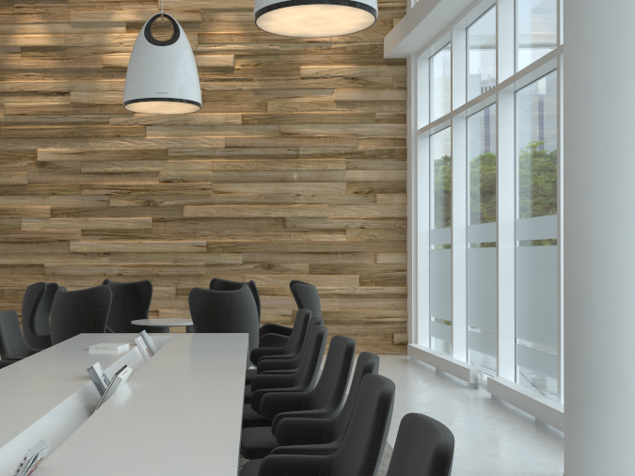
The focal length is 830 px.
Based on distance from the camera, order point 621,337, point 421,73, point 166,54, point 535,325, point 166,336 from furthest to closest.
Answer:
point 421,73
point 166,54
point 535,325
point 166,336
point 621,337

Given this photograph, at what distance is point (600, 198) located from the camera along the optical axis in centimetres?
485

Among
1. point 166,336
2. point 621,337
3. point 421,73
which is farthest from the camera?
point 421,73

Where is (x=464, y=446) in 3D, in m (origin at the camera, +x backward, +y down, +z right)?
(-6.31, 1.56, 1.09)

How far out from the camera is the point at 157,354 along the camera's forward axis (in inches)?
227

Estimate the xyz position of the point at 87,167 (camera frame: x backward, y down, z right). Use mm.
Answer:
(-12051, -1030, -3366)

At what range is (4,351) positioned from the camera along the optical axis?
6.51m

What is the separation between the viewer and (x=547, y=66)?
770cm

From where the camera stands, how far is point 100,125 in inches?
476

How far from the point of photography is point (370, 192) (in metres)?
12.2

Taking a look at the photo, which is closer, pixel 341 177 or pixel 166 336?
pixel 166 336

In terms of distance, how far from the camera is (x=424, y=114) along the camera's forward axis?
12.0m

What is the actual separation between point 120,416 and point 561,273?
4735 mm

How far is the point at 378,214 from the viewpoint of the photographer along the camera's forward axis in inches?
481

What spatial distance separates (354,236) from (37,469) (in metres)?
9.72

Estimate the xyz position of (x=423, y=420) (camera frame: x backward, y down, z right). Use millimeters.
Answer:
(-2332, 505, 293)

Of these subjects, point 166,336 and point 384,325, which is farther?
point 384,325

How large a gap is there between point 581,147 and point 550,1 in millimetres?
3460

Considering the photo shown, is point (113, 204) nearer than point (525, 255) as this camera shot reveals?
No

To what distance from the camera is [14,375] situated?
4666mm

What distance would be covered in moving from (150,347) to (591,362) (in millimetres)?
3408

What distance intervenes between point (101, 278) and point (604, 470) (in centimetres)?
871

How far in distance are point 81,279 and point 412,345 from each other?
15.9 feet
